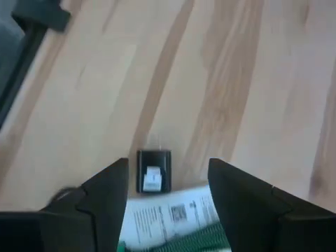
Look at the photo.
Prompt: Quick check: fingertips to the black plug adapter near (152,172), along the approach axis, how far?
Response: roughly 2.9 inches

